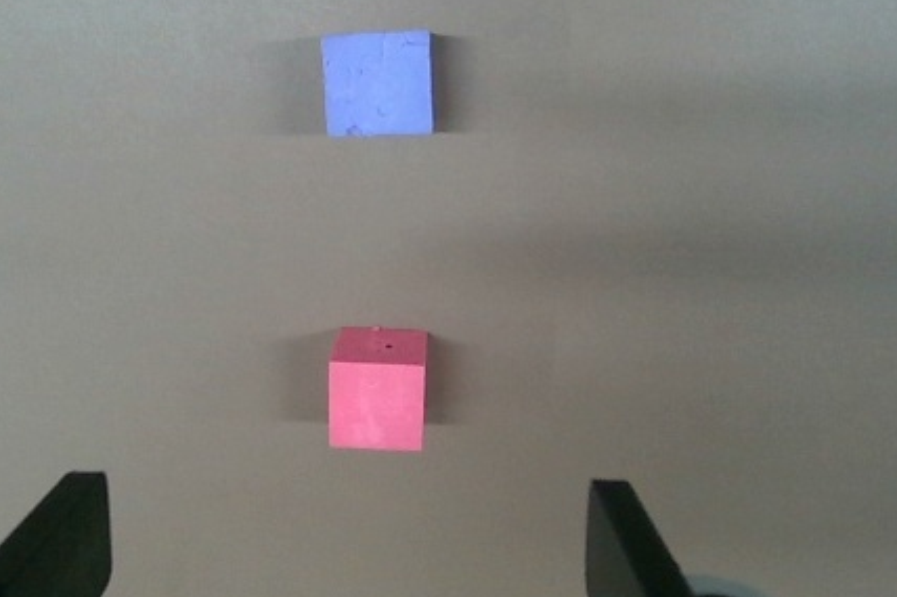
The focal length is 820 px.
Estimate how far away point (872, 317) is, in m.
0.545
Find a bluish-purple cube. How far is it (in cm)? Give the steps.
Pixel: (378, 72)
Edges: (326, 85), (431, 81)
Apparent size = √((431 - 326)² + (85 - 81)²) = 105 px
True size ≈ 6.0 cm
Depth = focal length × true size / apparent size = 820 × 6.0 / 105 = 46.9 cm
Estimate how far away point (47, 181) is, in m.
0.550
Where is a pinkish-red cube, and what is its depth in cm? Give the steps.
Pixel: (378, 365)
Edges: (373, 449), (380, 328)
Apparent size = √((380 - 373)² + (449 - 328)²) = 121 px
True size ≈ 8.0 cm
Depth = focal length × true size / apparent size = 820 × 8.0 / 121 = 54.2 cm
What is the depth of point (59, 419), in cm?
59.0
